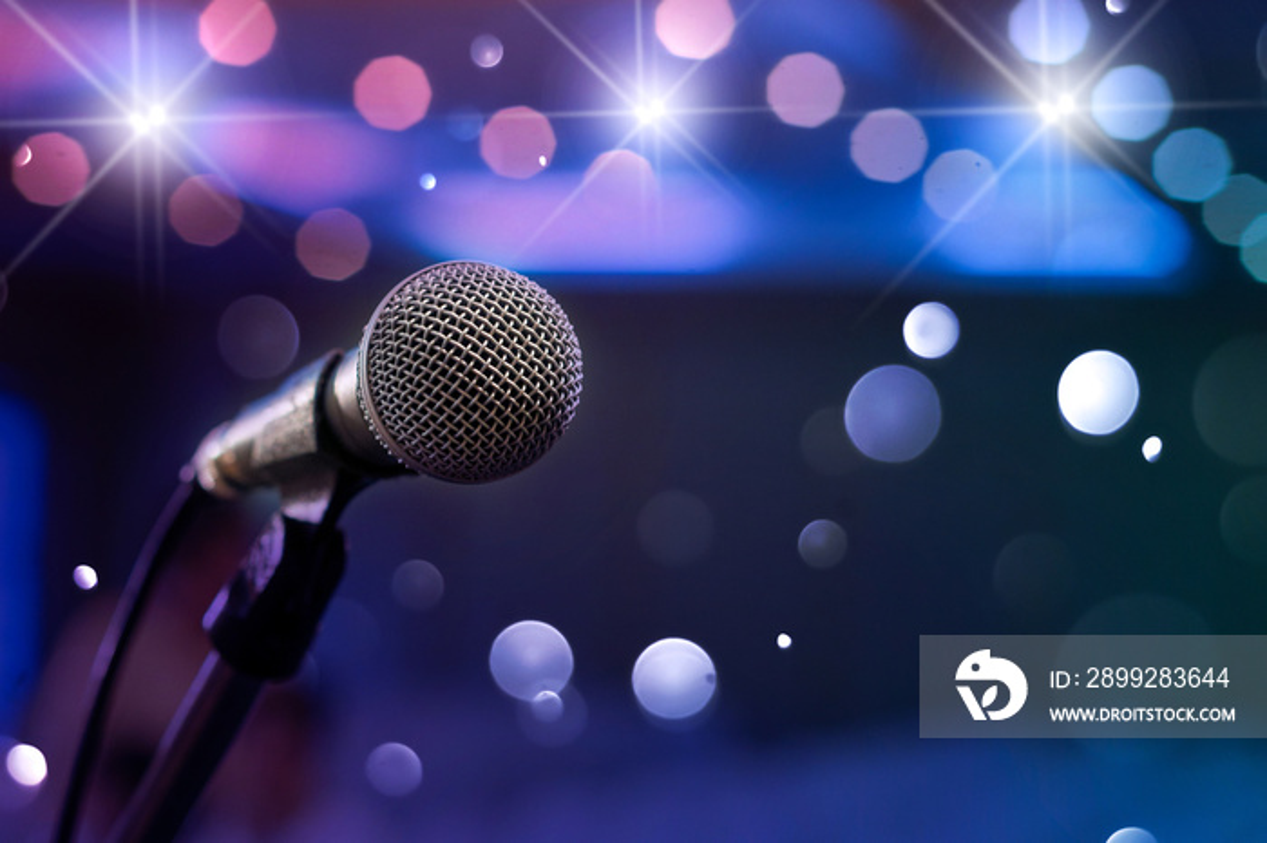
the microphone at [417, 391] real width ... 4.6 centimetres
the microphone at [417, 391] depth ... 26.0 centimetres
